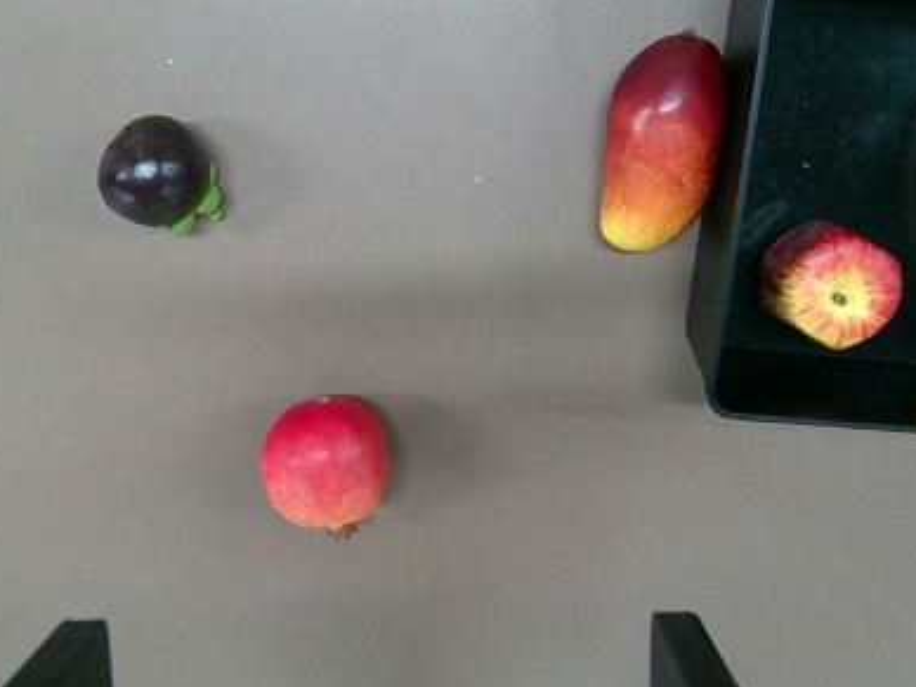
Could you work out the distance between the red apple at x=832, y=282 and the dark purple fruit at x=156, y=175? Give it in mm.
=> Around 371 mm.
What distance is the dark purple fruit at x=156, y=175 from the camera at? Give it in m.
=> 0.496 m from the camera.
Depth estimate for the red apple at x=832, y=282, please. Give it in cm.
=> I'd say 49.4 cm.
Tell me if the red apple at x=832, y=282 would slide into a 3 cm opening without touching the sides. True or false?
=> False.
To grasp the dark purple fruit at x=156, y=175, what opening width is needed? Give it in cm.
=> Looks like 6.1 cm.
